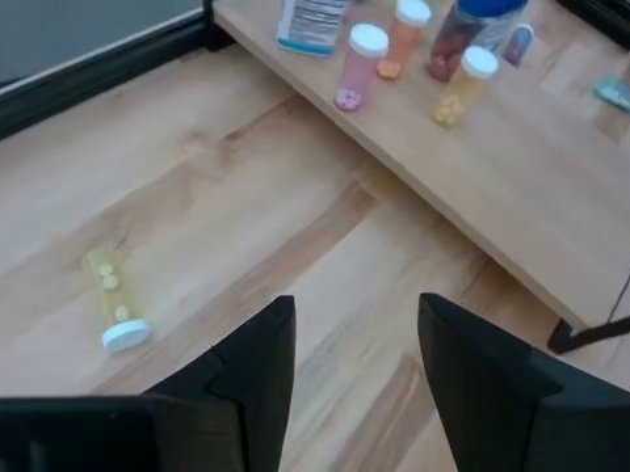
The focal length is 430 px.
Roughly how far is the spot at x=106, y=234 from the spot at x=261, y=74 in the actual scene?
21 cm
What's nearer the camera in this picture, the spot at x=595, y=392 or the spot at x=460, y=224?
the spot at x=595, y=392
Can you tell how far the spot at x=352, y=226 is from the camera?
34 cm
